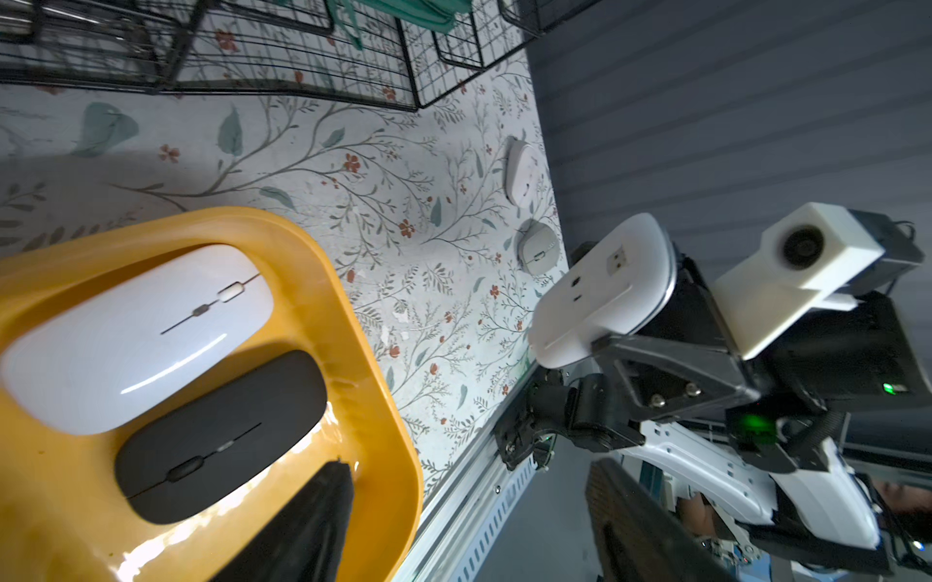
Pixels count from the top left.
Question: Can you say whether moving the gripper left would take it toward the black mouse at <222, 433>? Reply YES or NO.
Answer: YES

Question: Tell me: right or left, which way does the white mouse at <136, 331> have to move to be centred across the width of the photo?
Answer: Right

Question: Considering only the vertical axis of the image, is the black mouse at <222, 433> down or up from the white mouse at <136, 331>?
Answer: Down

